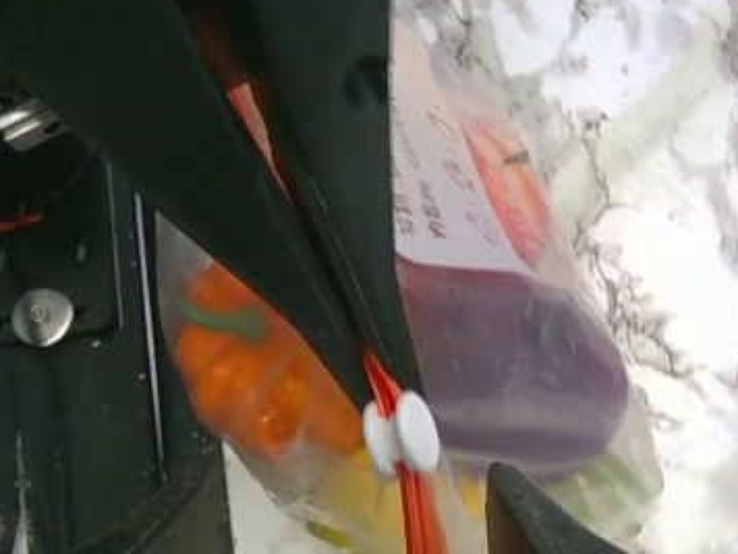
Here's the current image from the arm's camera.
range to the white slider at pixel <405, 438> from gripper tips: 0.5in
